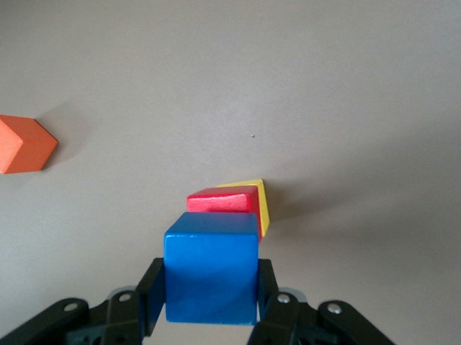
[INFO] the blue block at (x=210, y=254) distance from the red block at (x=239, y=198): 5.5 centimeters.
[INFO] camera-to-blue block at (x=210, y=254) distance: 14.2 centimeters.
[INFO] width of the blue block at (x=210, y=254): 4.8 centimeters.
